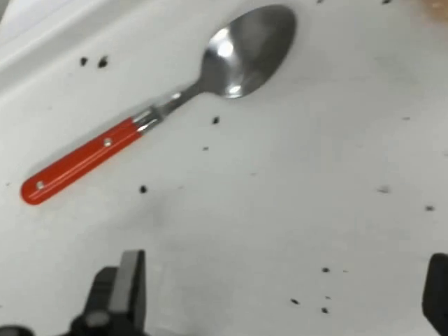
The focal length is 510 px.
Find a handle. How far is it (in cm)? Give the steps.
Pixel: (76, 164)
Edges: (23, 198), (137, 126)
Apparent size = sqrt((137 - 23)**2 + (198 - 126)**2) = 135 px
Actual size ~ 8.5 cm
Distance = focal length * actual size / apparent size = 510 * 8.5 / 135 = 32.1 cm
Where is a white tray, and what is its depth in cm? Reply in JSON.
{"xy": [408, 106], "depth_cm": 29.8}
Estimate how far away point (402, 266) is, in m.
0.305
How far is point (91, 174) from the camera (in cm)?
32.6
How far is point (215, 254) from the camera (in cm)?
32.0
